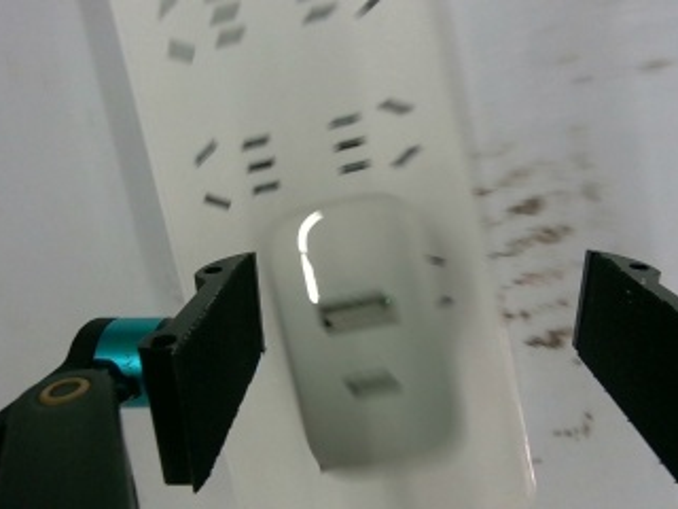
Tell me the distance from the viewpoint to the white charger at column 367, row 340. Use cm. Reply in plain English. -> Seen from the camera, the white charger at column 367, row 340 lies at a depth of 12.8 cm.
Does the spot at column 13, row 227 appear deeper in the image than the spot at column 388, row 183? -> yes
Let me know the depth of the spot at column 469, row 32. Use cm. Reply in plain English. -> Seen from the camera, the spot at column 469, row 32 lies at a depth of 14.6 cm.
